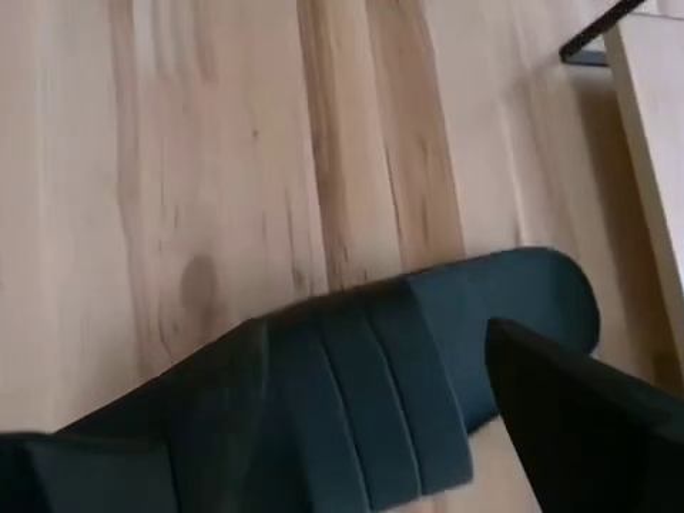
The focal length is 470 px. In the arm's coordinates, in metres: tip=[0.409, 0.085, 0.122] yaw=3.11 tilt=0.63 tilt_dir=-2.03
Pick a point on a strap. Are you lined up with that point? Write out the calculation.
Strap: pixel (354, 385)
Where the gripper would land if lowered vertically: (305, 344)
Gap right in the picture ~ 0.021 m
Gap up in the picture ~ -0.016 m
Picture right, in the arm's axes = (cos(yaw), sin(yaw)) = (cos(3.11), sin(3.11)) = (-1.000, 0.032)
Picture up, in the arm's axes = (-sin(yaw), cos(yaw)) = (-0.032, -1.000)
Move = gap right * picture right + gap up * picture up = 0.021 * (-1.000, 0.032) + (-0.016) * (-0.032, -1.000) = (-0.020, 0.017) m
New position = tip + move = (0.409, 0.085) + (-0.020, 0.017) = (0.389, 0.102) m
Length of the move = sqrt((-0.020)**2 + 0.017**2) = 0.026 m
Lined up (within 0.02 m)? 0.026 >= 0.02, so no
